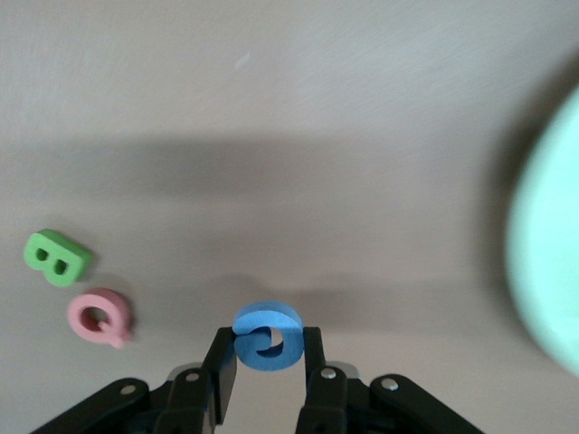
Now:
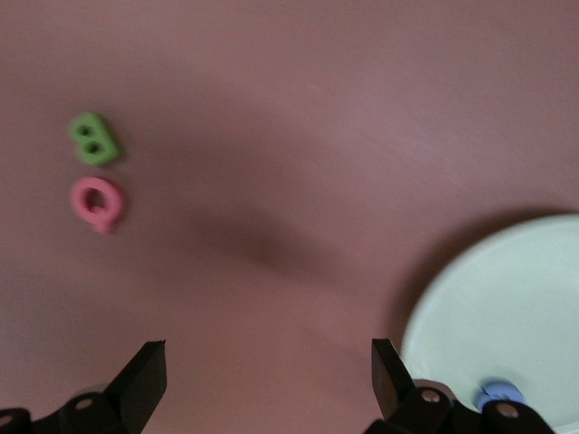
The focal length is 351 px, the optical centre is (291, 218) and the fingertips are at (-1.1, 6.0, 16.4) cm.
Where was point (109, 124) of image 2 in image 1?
[61, 233]
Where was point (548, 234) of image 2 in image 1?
out of view
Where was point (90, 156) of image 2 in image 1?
[64, 277]
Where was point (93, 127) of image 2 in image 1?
[50, 245]
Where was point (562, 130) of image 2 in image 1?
out of view
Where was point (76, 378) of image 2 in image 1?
out of view
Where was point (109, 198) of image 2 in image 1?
[107, 309]
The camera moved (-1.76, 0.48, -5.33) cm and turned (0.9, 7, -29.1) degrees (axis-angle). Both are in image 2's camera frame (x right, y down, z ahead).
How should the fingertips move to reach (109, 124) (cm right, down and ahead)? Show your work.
Same point in image 1: (61, 233)
Lens distortion: small
Without the rotation = (61, 233) rotated by (-0.9, -7, 29.1) degrees = (19, 104)
Shift in x = 19 − 109 = -90 px
Pixels from centre = 19 − 291 = -272 px
Depth = (focal length × move right − pixels from centre × move ahead) ÷ shift = (351 × (-1.76) − (-272) × (-5.33)) ÷ (-90) = (-617.76 − 1449.76) ÷ (-90) = -2067.52 ÷ (-90) = 23.0 cm
Right of the camera ≈ -12.1 cm
Down from the camera ≈ -6.2 cm
From the fingertips = (right, down, depth) − fingertips = (-12.1, -6.2, 23.0) − (-1.1, 6.0, 16.4) = (-11.0, -12.2, 6.6) cm
Between the fingers? no
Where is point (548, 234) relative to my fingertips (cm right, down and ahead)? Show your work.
Same point in image 1: out of view, so can't triangulate
Estimated depth ≈ 22.5 cm
Right of the camera ≈ 16.7 cm
Down from the camera ≈ 1.1 cm
From the fingertips = (right, down, depth) − fingertips = (16.7, 1.1, 22.5) − (-1.1, 6.0, 16.4) = (17.8, -4.9, 6.1) cm
Between the fingers? no
